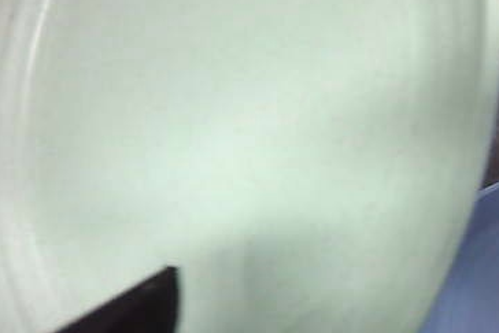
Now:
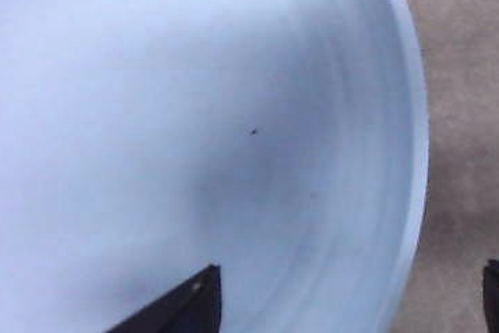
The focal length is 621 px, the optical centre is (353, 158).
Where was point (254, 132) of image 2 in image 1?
moved
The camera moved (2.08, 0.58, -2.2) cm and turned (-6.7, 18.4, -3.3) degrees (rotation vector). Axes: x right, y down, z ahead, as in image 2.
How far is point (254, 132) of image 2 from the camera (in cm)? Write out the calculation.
Same point in image 1: it moved, so can't triangulate
Estimated depth ~ 19.8 cm
